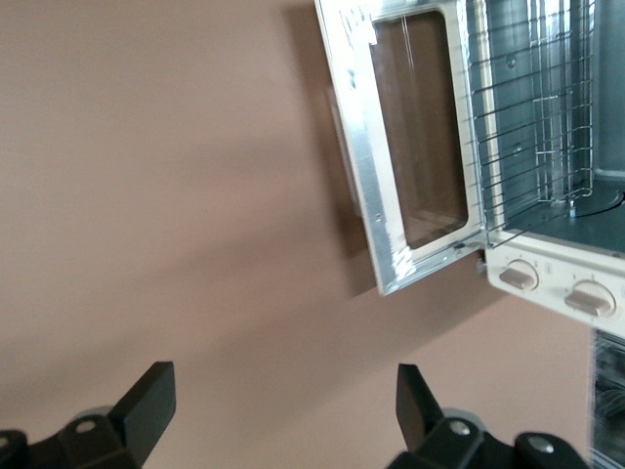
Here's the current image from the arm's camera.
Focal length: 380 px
At what distance from the camera does pixel column 191, row 21 appear? Tell me briefly.
=> The distance from the camera to pixel column 191, row 21 is 11.8 inches.
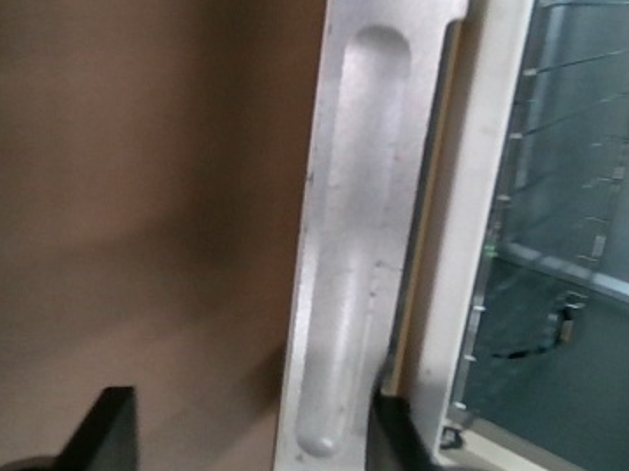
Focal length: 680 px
At what distance from the camera does the handle at column 365, row 221 appear? Tell me briefly.
=> The distance from the camera to the handle at column 365, row 221 is 6.3 inches.
